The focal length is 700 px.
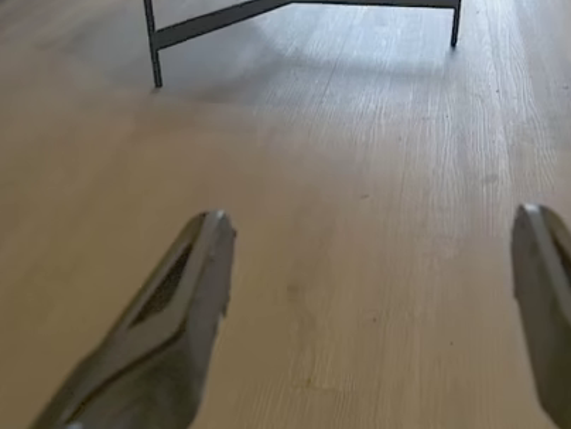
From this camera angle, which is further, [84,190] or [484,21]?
[484,21]

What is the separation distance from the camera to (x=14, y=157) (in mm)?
1243

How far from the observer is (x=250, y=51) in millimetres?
1584

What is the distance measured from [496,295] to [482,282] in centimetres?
2.8

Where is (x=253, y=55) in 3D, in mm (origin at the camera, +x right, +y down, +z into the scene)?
(-72, -359, 1570)

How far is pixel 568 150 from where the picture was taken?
117.5cm

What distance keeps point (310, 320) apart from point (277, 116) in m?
0.538

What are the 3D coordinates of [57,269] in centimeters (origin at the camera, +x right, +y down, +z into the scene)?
(-30.3, 7.0, 99.3)

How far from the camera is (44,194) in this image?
1.148 m

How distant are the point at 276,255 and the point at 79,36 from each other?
38.67 inches

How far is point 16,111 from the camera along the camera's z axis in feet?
4.557

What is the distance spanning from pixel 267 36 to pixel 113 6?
0.479 m

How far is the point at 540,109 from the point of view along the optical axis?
1.294m

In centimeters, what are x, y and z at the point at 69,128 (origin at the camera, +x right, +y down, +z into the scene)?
(-39.2, -16.1, 132.0)

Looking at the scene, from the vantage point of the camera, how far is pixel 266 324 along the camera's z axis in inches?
34.79

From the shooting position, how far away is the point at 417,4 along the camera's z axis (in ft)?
5.026

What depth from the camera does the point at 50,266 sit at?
999mm

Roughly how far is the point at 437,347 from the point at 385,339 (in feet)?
0.204

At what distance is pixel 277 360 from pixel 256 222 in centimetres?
26.5
